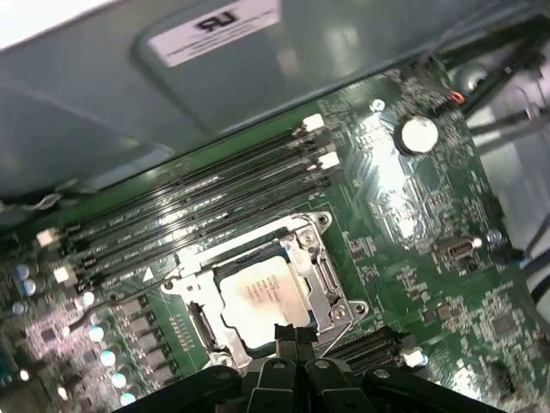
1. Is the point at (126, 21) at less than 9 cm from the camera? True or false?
true
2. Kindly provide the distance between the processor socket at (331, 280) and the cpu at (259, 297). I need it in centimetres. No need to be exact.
approx. 4 cm
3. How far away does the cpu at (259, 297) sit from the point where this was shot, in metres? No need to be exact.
approx. 0.19 m
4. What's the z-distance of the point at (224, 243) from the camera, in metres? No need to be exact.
approx. 0.19 m
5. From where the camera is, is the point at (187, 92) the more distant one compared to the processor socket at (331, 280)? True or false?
false
